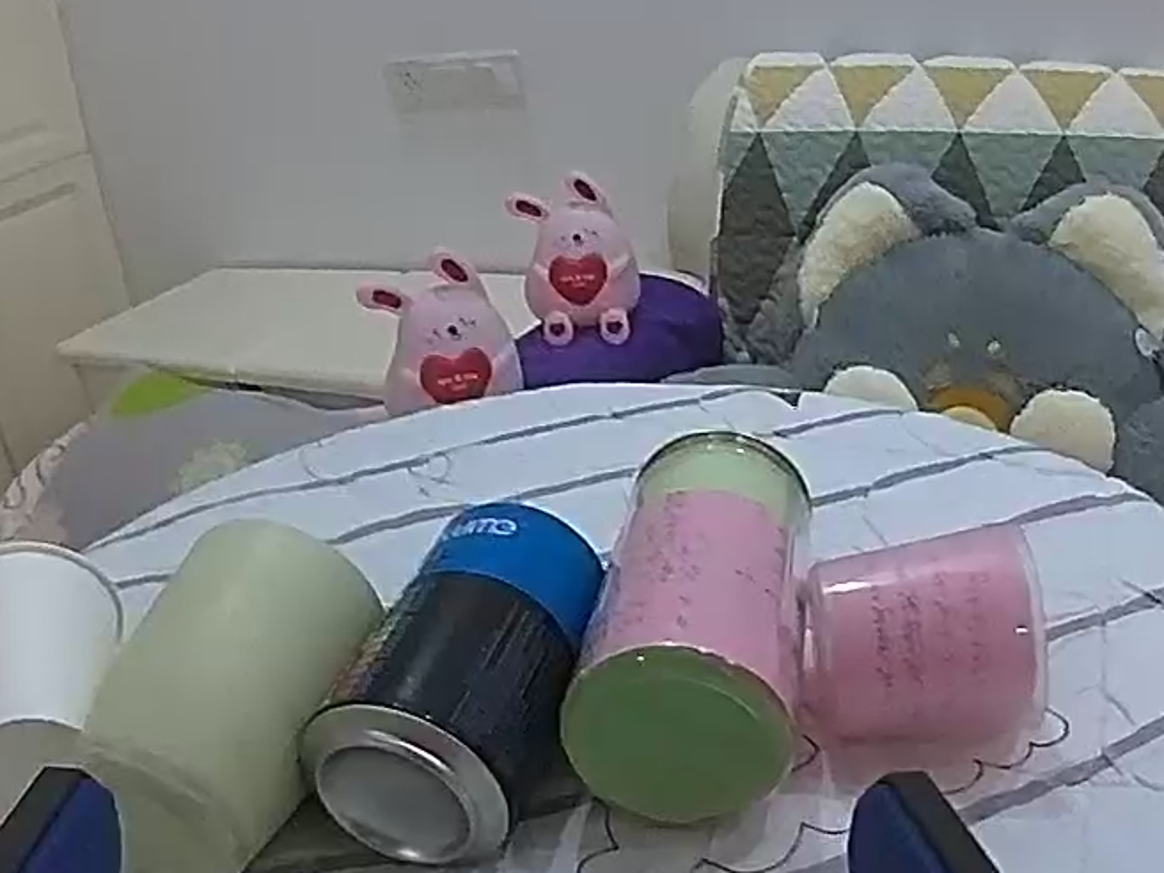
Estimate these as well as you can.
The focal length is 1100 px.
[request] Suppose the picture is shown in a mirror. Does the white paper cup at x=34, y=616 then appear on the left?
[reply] no
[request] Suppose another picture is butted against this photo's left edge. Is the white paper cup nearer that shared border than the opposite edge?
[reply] yes
